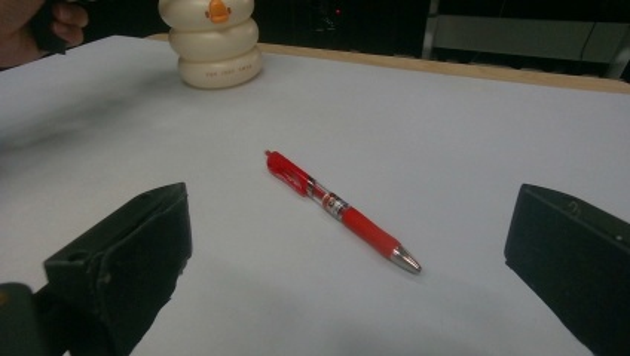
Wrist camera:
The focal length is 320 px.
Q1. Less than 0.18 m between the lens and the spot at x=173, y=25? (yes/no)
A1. no

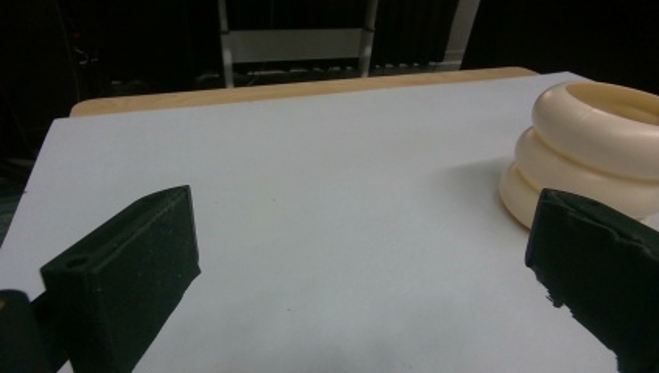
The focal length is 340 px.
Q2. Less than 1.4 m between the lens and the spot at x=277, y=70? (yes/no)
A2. no

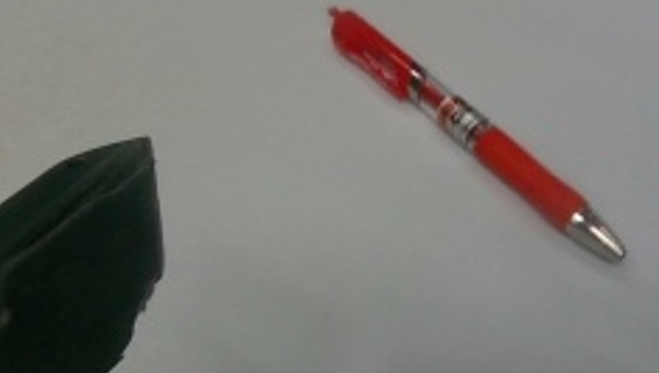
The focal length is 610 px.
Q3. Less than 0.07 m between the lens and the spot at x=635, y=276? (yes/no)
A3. no

